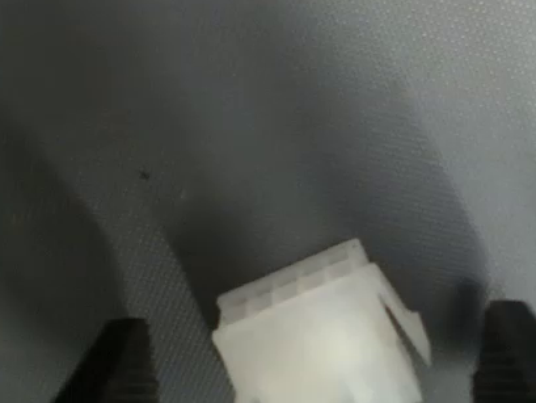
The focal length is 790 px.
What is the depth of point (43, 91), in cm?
11.2
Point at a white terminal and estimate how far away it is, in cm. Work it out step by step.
Location: (317, 355)
Opposite edges: (233, 385), (410, 311)
Span in pixels = √((410 - 233)² + (385 - 311)²) = 192 px
Real span ≈ 2.8 cm
Distance from the camera = focal length · real span / span in pixels = 790 · 2.8 / 192 = 11.5 cm
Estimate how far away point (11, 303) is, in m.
0.121
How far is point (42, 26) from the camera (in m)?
0.109
